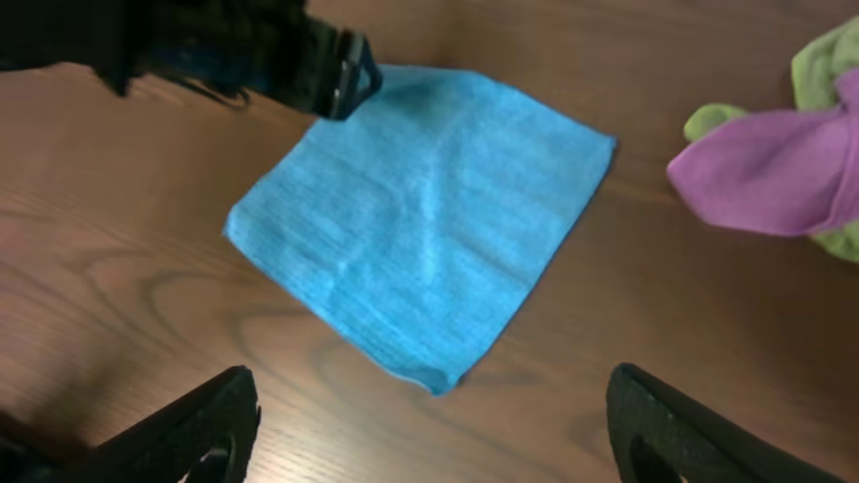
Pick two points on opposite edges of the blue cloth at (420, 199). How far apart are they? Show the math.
Real span ≈ 30.2 cm
Opposite edges: (328, 322), (505, 86)
Span in pixels = √((505 - 328)² + (322 - 86)²) = 295 px
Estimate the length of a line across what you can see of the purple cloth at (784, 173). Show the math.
Real span ≈ 10.6 cm
Opposite edges: (760, 114), (809, 232)
Span in pixels = √((809 - 760)² + (232 - 114)²) = 128 px
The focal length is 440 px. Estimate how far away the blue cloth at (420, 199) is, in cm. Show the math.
Distance = focal length · real span / span in pixels = 440 · 30.2 / 295 = 45.0 cm
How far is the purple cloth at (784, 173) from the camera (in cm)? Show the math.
Distance = focal length · real span / span in pixels = 440 · 10.6 / 128 = 36.4 cm
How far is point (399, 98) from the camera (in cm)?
47.7
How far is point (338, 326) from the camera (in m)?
0.40
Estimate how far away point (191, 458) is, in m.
0.07
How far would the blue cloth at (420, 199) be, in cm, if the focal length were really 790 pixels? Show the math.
Distance = focal length · real span / span in pixels = 790 · 30.2 / 295 = 80.9 cm
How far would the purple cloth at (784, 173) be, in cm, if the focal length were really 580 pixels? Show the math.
Distance = focal length · real span / span in pixels = 580 · 10.6 / 128 = 48.0 cm
